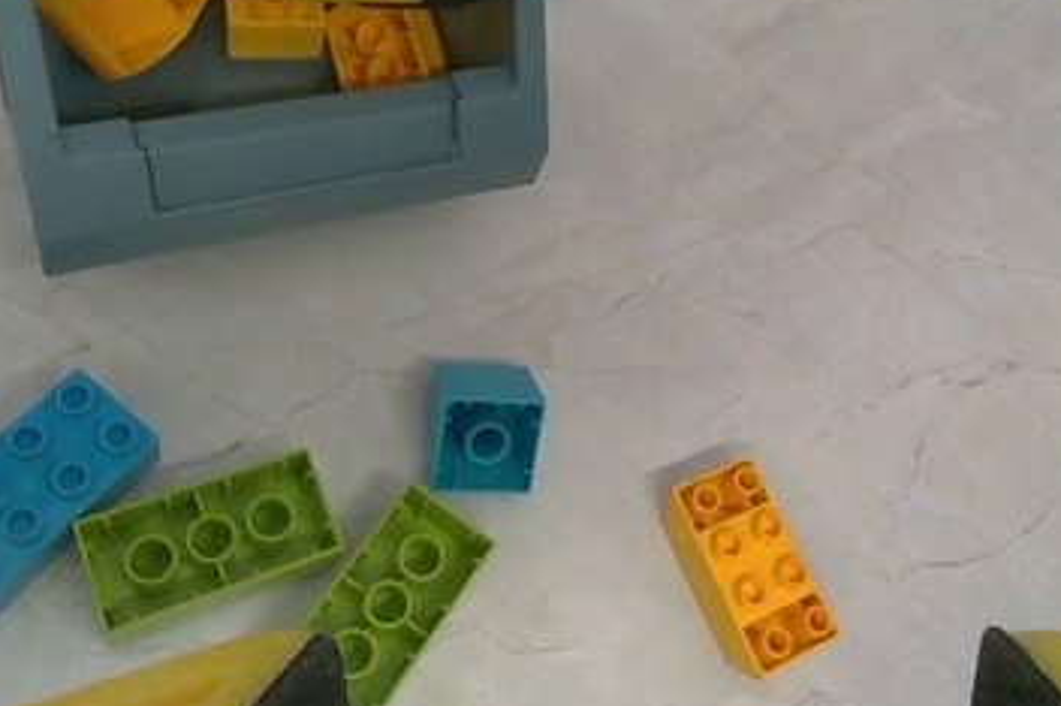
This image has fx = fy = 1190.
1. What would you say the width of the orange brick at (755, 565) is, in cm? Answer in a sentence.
The estimated width of the orange brick at (755, 565) is 3.6 centimeters.
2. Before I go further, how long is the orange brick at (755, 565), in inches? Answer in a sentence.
The overall length of the orange brick at (755, 565) works out to 2.4 inches.
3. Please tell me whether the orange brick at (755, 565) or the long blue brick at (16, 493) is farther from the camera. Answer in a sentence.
When the orange brick at (755, 565) and the long blue brick at (16, 493) are compared by camera distance, the farther is the orange brick.
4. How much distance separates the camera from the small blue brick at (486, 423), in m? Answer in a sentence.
The small blue brick at (486, 423) is at a depth of 0.357 meters.
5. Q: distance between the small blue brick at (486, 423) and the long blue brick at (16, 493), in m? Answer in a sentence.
The 3D distance between the small blue brick at (486, 423) and the long blue brick at (16, 493) comes to 0.128 meters.
